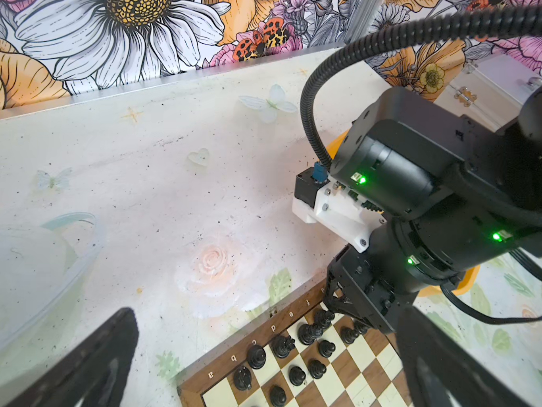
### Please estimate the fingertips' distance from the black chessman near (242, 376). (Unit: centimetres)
Roughly 22.0 cm.

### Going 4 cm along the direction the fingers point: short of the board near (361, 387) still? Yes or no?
Yes.

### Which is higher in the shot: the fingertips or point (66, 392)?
The fingertips.

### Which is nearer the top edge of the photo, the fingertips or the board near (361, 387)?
The fingertips.

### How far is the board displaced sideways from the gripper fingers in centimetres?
10.3 cm right.

